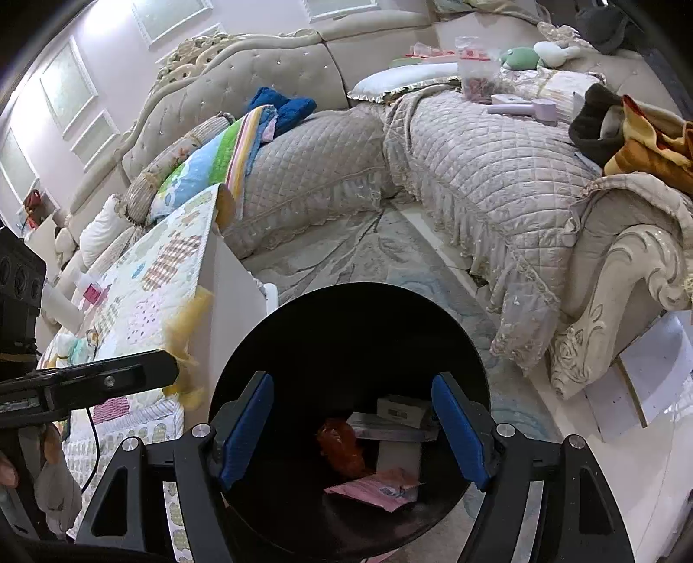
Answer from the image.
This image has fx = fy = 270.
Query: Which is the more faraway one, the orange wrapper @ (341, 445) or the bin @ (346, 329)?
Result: the orange wrapper
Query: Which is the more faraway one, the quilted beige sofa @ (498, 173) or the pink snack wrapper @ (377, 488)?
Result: the quilted beige sofa
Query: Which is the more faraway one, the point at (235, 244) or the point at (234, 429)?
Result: the point at (235, 244)
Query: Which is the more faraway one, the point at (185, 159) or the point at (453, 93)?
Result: the point at (185, 159)
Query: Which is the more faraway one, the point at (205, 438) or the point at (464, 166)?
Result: the point at (464, 166)
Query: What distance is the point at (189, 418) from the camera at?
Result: 18.1 centimetres
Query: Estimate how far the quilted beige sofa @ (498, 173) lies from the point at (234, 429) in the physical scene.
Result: 58.0 centimetres
